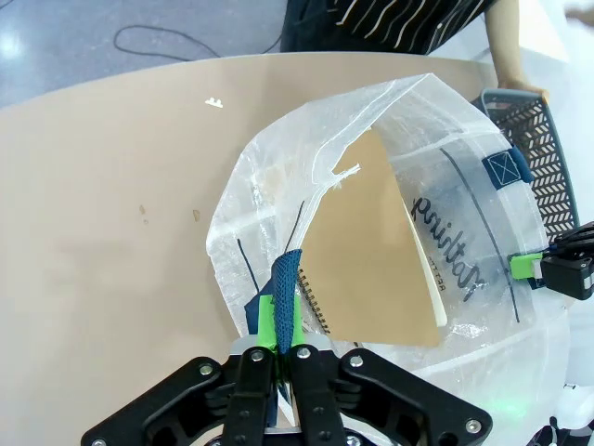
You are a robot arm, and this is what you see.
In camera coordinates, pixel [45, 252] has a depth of 0.289 m.
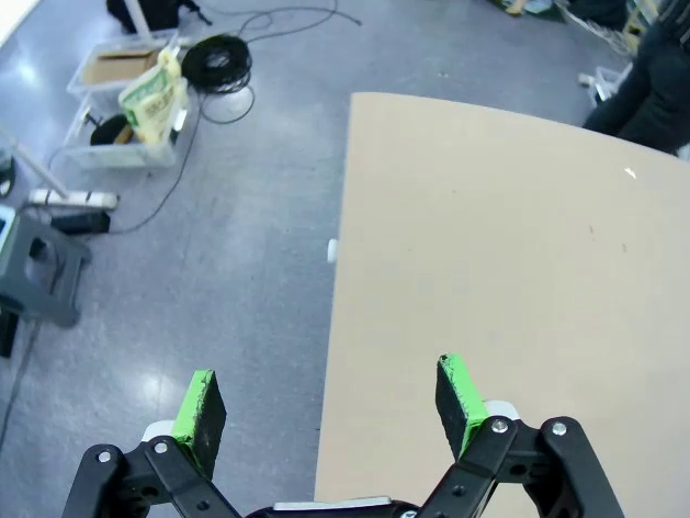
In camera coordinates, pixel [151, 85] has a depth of 1.319 m.
